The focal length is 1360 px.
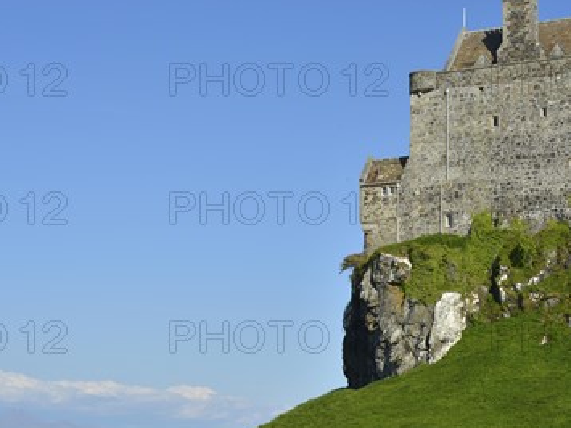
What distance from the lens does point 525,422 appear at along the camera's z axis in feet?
228

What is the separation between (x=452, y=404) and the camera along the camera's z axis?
243 feet

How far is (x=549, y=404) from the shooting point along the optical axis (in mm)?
71365

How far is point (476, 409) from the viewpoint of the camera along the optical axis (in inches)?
2863

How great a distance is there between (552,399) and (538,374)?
4.31m

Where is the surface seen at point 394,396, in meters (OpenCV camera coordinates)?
(6.31, 10.54, 78.21)

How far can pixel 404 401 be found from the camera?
76.8m

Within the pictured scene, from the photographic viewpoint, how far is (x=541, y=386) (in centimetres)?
7425

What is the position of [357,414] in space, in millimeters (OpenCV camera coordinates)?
(4096, 11340, 76757)

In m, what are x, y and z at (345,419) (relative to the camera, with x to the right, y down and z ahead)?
(3.35, 11.56, 76.40)

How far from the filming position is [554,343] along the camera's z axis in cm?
7914

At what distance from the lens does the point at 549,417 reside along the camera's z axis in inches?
2741

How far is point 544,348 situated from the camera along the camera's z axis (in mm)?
79021
